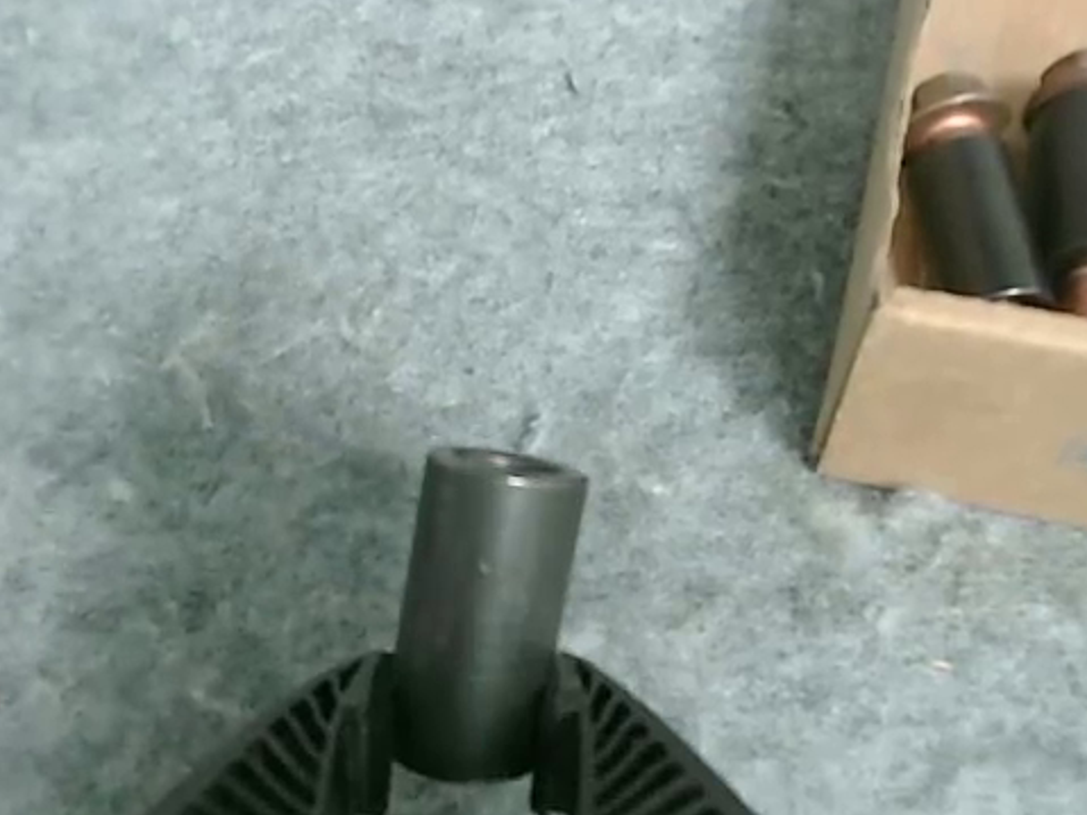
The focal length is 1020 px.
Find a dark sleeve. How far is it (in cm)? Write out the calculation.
Pixel: (484, 557)
Edge pixels: (403, 602), (557, 632)
Span in pixels = √((557 - 403)² + (632 - 602)²) = 157 px
Physical span ≈ 1.9 cm
Depth = focal length × physical span / span in pixels = 1020 × 1.9 / 157 = 12.3 cm
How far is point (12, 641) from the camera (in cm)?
18.3
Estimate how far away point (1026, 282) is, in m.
0.170
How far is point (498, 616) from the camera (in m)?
0.120
